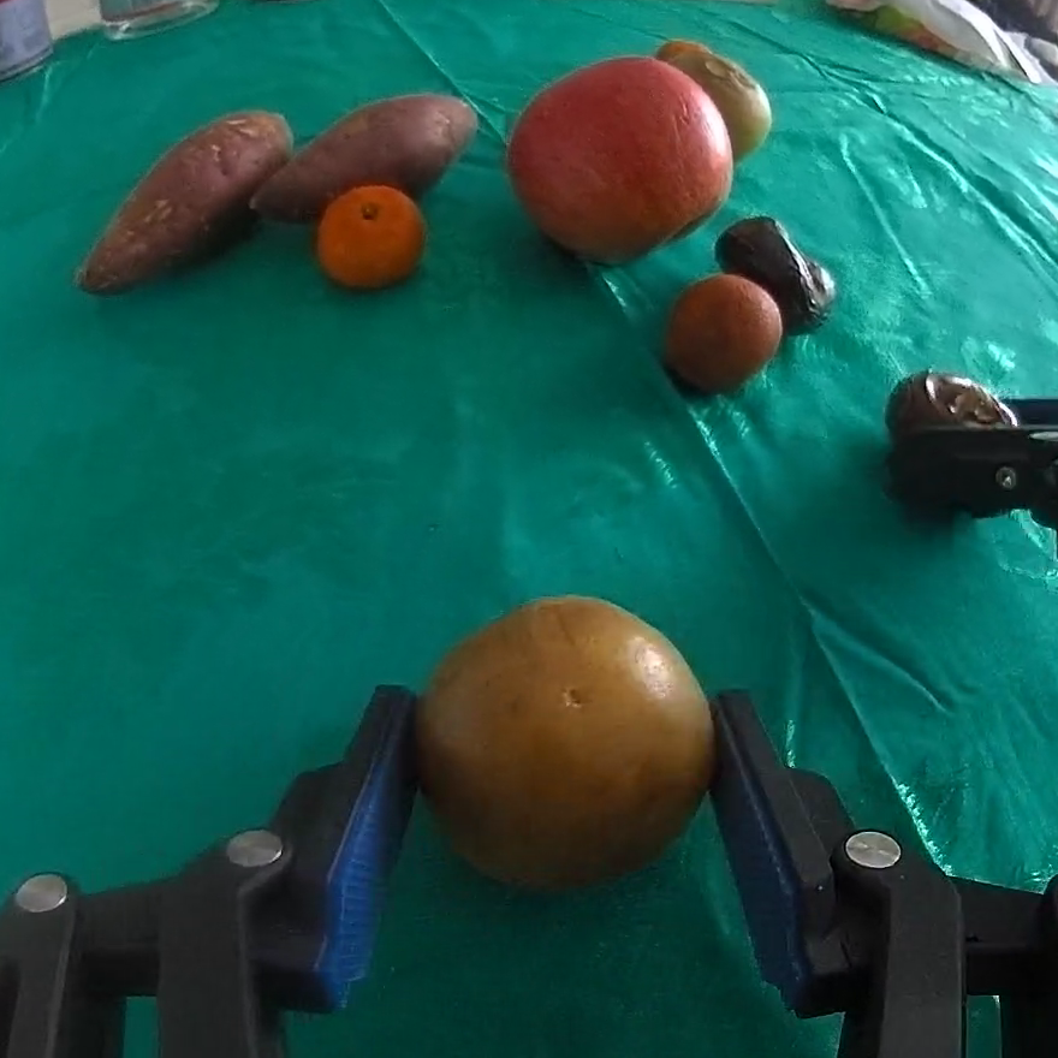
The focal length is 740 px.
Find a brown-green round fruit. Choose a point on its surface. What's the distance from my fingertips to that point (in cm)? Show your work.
Where the fingertips would meet: pixel (557, 710), depth: about 13.1 cm
Brown-green round fruit: pixel (724, 325), depth: about 18.1 cm
Forward = object depth - fingertip depth = 18.1 - 13.1 = 5.0 cm
Right of the fingertips: about 4.2 cm
Down from the fingertips: about -8.3 cm
Straight-line distance = sqrt(forward^2 + right^2 + down^2) = sqrt(5.0^2 + 4.2^2 + (-8.3)^2) = 10.6 cm
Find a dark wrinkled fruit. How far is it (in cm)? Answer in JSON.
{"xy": [750, 249], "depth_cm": 19.9}
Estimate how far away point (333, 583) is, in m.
0.157
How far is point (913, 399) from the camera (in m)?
0.182
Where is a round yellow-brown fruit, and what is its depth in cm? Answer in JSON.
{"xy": [564, 731], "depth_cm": 9.9}
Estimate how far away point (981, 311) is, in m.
0.245
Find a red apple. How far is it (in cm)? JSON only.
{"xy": [617, 156], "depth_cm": 18.6}
